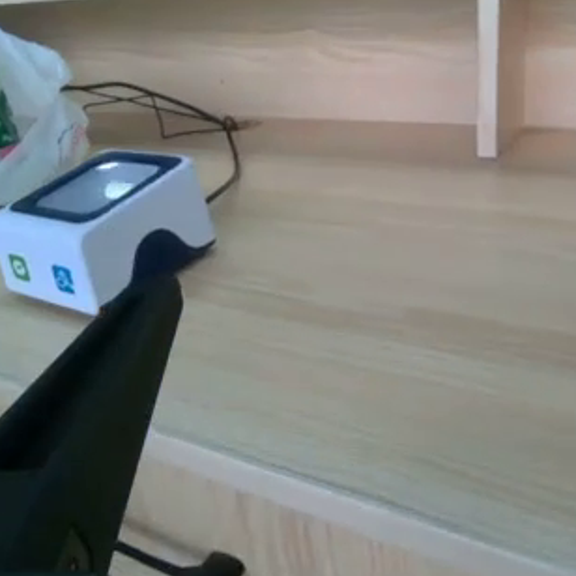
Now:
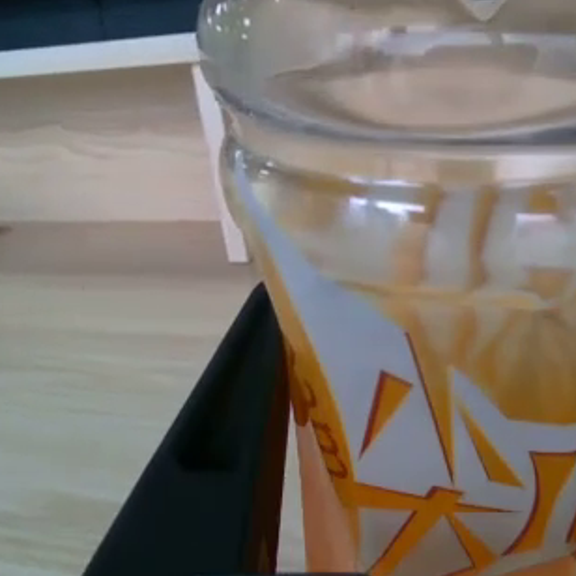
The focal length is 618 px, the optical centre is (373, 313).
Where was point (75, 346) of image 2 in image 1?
[371, 211]
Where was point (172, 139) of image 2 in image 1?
[421, 45]
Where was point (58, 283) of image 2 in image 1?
[329, 165]
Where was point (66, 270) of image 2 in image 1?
[329, 156]
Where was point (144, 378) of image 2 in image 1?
[443, 237]
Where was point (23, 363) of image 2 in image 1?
[332, 220]
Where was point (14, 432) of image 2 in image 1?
[352, 265]
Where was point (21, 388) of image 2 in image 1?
[341, 236]
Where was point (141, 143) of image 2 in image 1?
[391, 47]
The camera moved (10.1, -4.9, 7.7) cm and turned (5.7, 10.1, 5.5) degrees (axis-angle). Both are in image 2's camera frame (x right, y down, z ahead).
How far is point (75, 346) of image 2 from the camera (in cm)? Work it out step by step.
In image 1: (371, 211)
Lens distortion: small
With the camera's turn undone = (371, 211) rotated by (-5.7, -10.1, -5.5) degrees = (255, 278)
Disparity in x = 255 - 75 = 180 px
Pixels from centre = 255 - 373 = -118 px
Depth = (focal length · move right - pixels from centre · move ahead) / disparity = (618 · 10.1 - (-118) · 7.7) / 180 = (6241.8 - (-908.6)) / 180 = 7150.4 / 180 = 39.7 cm
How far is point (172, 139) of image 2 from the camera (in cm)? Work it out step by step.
In image 1: (421, 45)
Lens distortion: small
With the camera's turn undone = (421, 45) rotated by (-5.7, -10.1, -5.5) degrees = (290, 116)
Disparity in x = 290 - 172 = 118 px
Pixels from centre = 290 - 373 = -83 px
Depth = (focal length · move right - pixels from centre · move ahead) / disparity = (618 · 10.1 - (-83) · 7.7) / 118 = (6241.8 - (-639.1)) / 118 = 6880.9 / 118 = 58.3 cm
